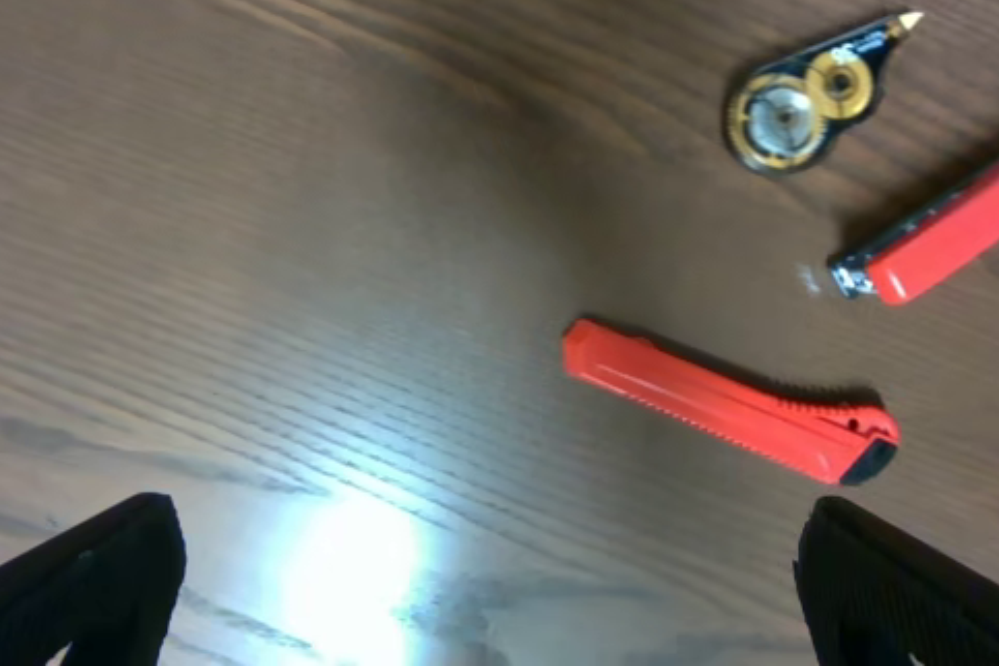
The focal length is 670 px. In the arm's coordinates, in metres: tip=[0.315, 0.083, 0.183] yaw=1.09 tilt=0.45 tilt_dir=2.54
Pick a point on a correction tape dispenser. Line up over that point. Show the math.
Correction tape dispenser: at (807, 106)
Spot straight below the gripper: (455, 370)
Gap right in the image ≈ 0.146 m
Gap up in the image ≈ 0.112 m
Image right, in the arm's axes = (cos(yaw), sin(yaw)) = (cos(1.09), sin(1.09)) = (0.462, 0.887)
Image up, in the arm's axes = (-sin(yaw), cos(yaw)) = (-0.887, 0.462)
Move = gap right · image right + gap up · image up = 0.146 · (0.462, 0.887) + 0.112 · (-0.887, 0.462) = (-0.032, 0.181) m
Target = tip + move = (0.315, 0.083) + (-0.032, 0.181) = (0.283, 0.264) m
Distance to move = √((-0.032)² + 0.181²) = 0.184 m
Lined up already (within 0.02 m)? 0.184 ≥ 0.02, so no
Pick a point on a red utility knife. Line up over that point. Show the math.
Red utility knife: at (727, 402)
Spot straight below the gripper: (455, 370)
Gap right in the image ≈ 0.114 m
Gap up in the image ≈ -0.011 m
Image right, in the arm's axes = (cos(yaw), sin(yaw)) = (cos(1.09), sin(1.09)) = (0.462, 0.887)
Image up, in the arm's axes = (-sin(yaw), cos(yaw)) = (-0.887, 0.462)
Move = gap right · image right + gap up · image up = 0.114 · (0.462, 0.887) + (-0.011) · (-0.887, 0.462) = (0.062, 0.096) m
Target = tip + move = (0.315, 0.083) + (0.062, 0.096) = (0.377, 0.179) m
Distance to move = √(0.062² + 0.096²) = 0.114 m
Lined up already (within 0.02 m)? 0.114 ≥ 0.02, so no
